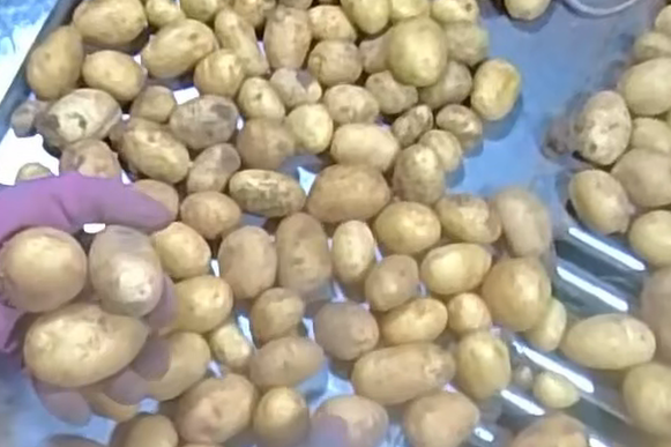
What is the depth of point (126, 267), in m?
0.39
